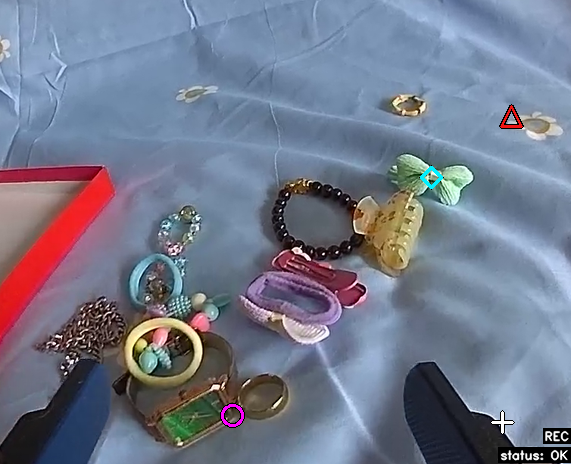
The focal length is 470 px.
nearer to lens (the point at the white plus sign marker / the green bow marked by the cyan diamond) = point at the white plus sign marker
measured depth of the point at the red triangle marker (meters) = 0.351
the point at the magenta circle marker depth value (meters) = 0.194
